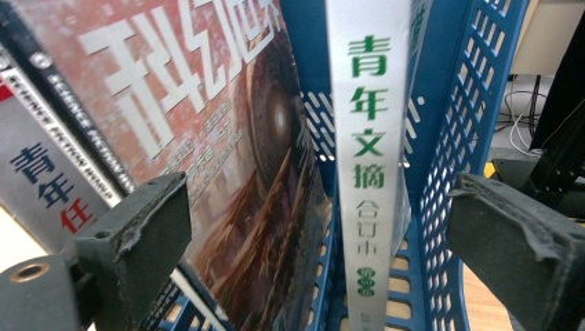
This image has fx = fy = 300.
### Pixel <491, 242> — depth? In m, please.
About 0.073 meters.

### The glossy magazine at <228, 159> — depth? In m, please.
About 0.147 meters.

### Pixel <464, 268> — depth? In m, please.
About 0.285 meters.

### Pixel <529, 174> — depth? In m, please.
About 1.236 meters.

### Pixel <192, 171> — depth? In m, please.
About 0.121 meters.

